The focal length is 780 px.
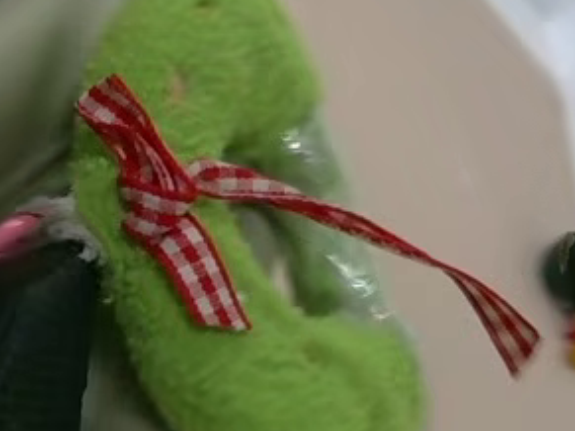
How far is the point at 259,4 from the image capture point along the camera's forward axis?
0.125 m

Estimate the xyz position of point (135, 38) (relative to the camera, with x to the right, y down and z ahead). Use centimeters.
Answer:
(-2.2, -2.6, 11.4)

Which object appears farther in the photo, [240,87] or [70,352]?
[240,87]

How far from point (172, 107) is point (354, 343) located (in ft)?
0.141

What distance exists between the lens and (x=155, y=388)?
0.103 meters

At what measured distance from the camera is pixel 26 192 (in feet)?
0.369

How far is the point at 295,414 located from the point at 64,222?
40 mm

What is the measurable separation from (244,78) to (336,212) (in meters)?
0.026

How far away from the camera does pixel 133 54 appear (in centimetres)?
11.3

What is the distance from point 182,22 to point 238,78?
1.2 centimetres

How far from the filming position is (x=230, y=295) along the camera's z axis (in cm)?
10.5

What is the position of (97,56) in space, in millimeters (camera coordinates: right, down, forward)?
(-28, -23, 113)

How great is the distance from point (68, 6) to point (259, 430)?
0.214ft

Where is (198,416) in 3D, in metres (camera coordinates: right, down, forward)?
(-0.011, 0.026, 0.102)

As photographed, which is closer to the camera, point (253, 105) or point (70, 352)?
point (70, 352)

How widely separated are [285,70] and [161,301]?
0.046 metres

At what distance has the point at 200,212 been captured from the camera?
0.109 metres

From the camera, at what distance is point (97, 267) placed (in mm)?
102

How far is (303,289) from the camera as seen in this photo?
0.122 m

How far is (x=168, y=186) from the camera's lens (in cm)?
10.7
